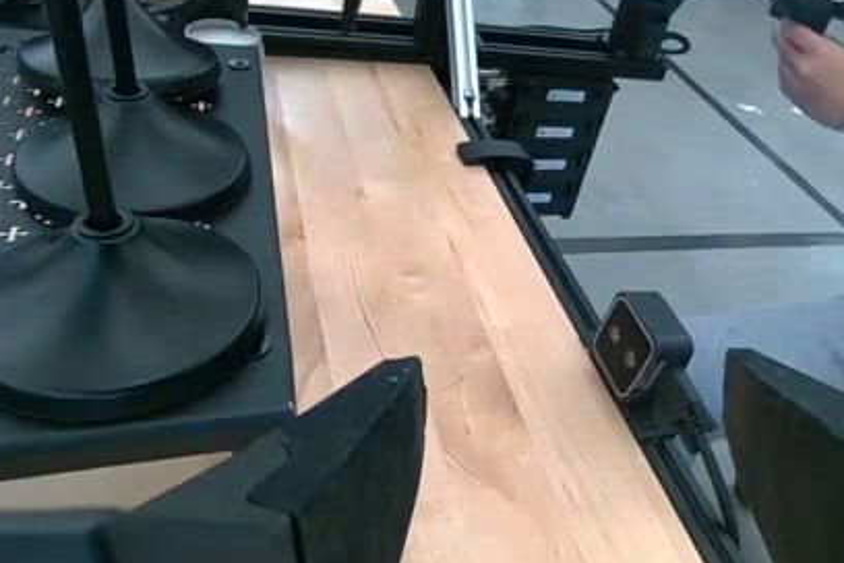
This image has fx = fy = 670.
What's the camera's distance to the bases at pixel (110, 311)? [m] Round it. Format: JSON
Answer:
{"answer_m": 0.15}
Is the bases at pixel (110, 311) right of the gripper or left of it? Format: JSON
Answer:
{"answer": "left"}
